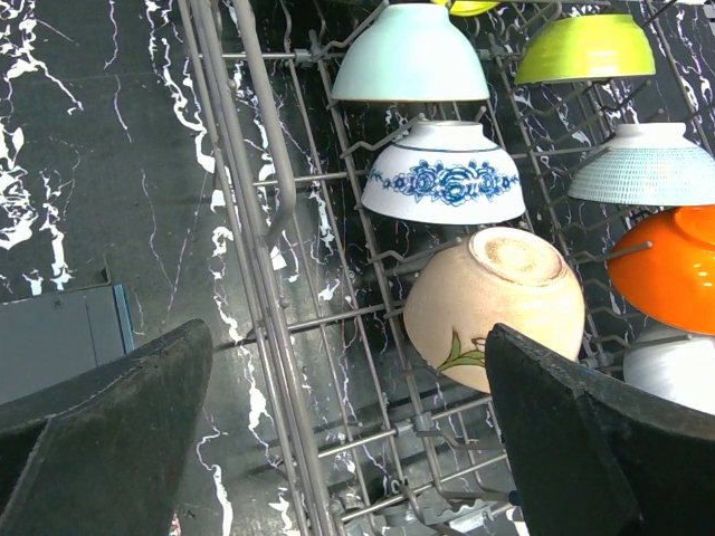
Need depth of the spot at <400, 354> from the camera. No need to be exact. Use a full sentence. The range from the camera to the spot at <400, 354> is 38 centimetres.
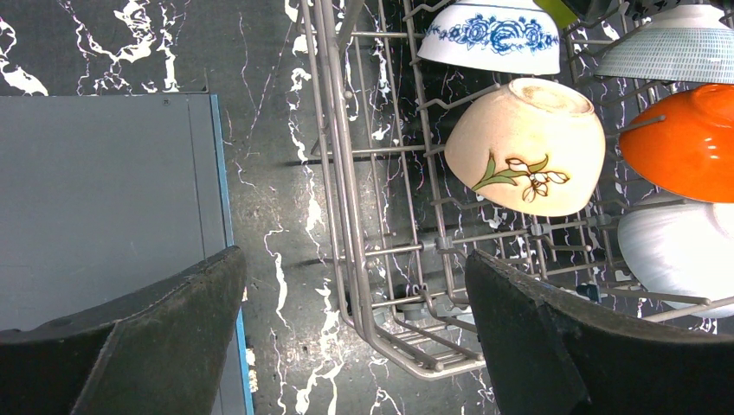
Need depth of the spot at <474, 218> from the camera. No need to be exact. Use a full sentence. The range from the camera to the spot at <474, 218> is 38 centimetres.
